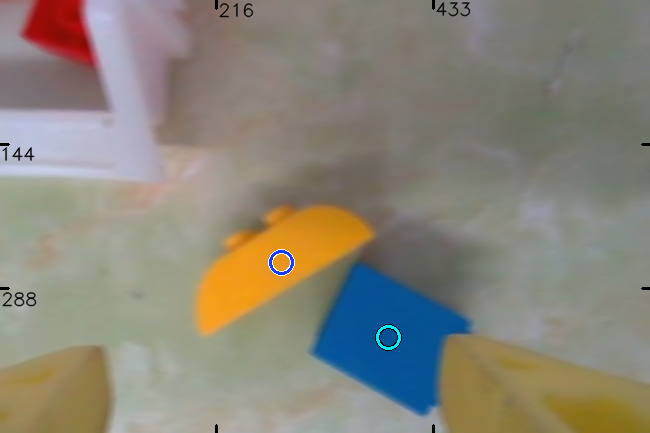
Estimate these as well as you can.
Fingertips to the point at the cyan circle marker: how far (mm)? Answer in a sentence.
Measured at the fingertips, my distance to the point at the cyan circle marker is 88 mm.
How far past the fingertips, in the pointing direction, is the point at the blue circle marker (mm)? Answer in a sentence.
The gripper's remaining advance to be level with the point at the blue circle marker is 77 mm.
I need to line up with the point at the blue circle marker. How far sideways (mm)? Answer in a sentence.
To be in line with the point at the blue circle marker, the fingertips should slide 4 mm to the right.
